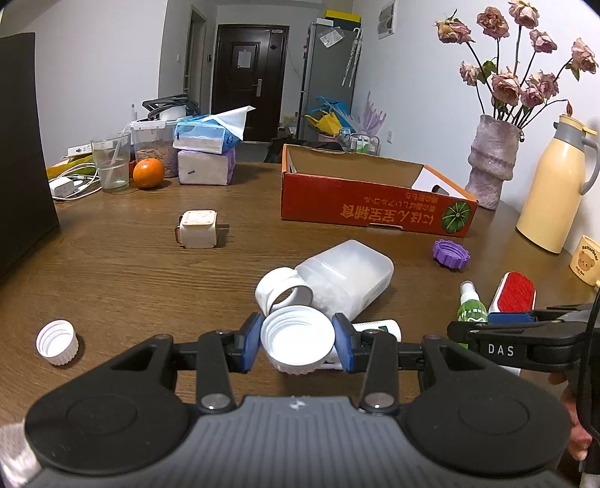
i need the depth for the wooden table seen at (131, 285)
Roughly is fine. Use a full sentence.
Relative to the camera, the wooden table seen at (131, 285) sits at a depth of 251mm.

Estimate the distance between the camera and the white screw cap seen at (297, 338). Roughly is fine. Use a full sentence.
From the viewpoint of this photo, the white screw cap seen at (297, 338) is 131mm away.

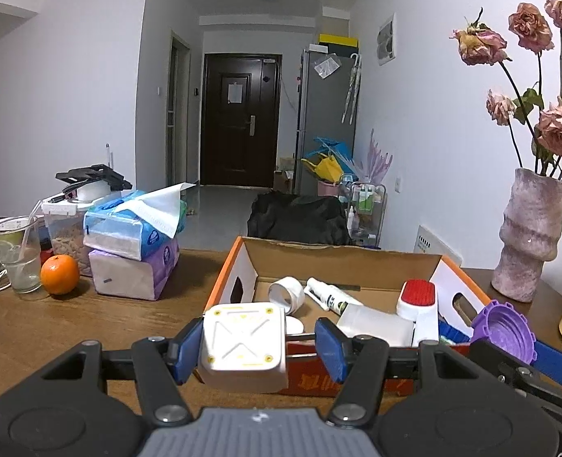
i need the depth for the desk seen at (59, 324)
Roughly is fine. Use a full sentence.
Relative to the camera, the desk seen at (59, 324) sits at a depth of 300mm.

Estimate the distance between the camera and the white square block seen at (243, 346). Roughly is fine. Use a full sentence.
From the viewpoint of this photo, the white square block seen at (243, 346) is 124mm away.

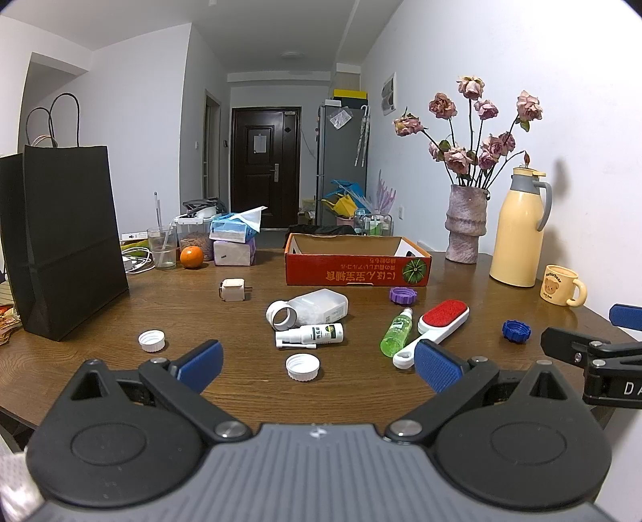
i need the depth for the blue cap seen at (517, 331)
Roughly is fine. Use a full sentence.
Relative to the camera, the blue cap seen at (517, 331) sits at a depth of 417mm.

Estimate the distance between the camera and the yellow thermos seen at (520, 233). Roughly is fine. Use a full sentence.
From the viewpoint of this photo, the yellow thermos seen at (520, 233) is 643mm away.

